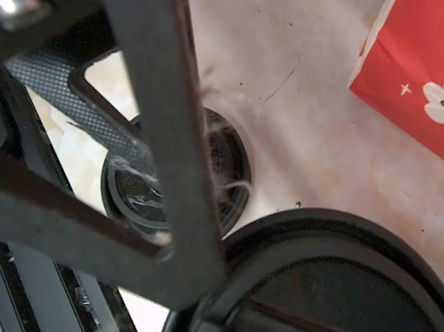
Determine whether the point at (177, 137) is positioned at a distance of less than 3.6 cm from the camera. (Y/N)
N

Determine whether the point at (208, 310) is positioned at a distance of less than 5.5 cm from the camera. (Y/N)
N

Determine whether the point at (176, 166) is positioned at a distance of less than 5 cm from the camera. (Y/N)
N

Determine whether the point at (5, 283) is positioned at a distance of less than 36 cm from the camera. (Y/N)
Y

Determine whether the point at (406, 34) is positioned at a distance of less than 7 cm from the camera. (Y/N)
N

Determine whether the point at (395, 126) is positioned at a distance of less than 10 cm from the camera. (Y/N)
N

